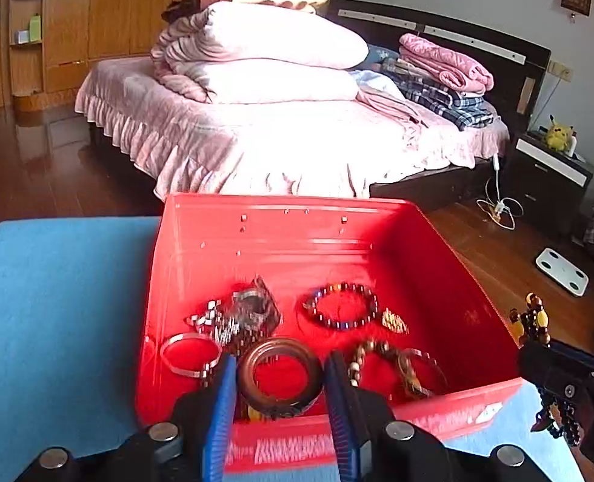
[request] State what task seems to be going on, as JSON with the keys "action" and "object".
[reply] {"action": "picking up or placing", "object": "brown ring-shaped bangle"}
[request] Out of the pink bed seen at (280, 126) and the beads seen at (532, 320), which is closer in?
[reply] the beads
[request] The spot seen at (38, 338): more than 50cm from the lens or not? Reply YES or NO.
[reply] NO
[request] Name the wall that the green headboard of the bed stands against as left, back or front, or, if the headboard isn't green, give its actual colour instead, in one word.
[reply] Black
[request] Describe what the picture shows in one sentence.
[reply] A gripper holds a brown ring-shaped bangle over an open red box of bracelets and other jewellery, with a bed covered in pink bedding behind it.
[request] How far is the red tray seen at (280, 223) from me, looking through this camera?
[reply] 36.6cm
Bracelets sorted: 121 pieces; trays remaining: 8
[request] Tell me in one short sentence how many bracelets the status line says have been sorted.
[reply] The status line says 121 pieces have been sorted.
